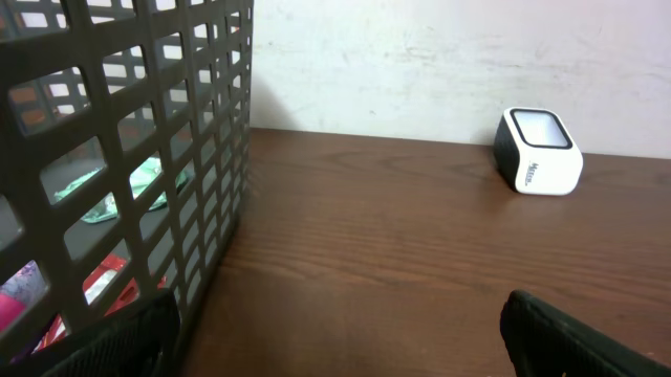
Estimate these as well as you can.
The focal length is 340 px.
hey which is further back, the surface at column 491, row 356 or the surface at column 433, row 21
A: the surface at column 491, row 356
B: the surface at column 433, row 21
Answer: B
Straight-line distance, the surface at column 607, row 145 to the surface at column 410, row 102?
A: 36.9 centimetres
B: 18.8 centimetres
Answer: A
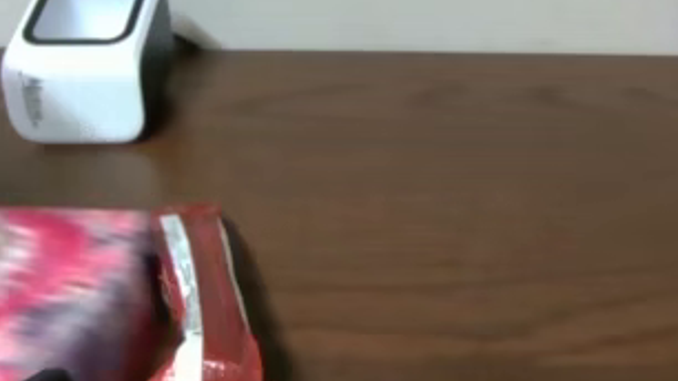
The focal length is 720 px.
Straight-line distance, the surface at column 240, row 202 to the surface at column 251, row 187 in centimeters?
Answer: 1.6 centimetres
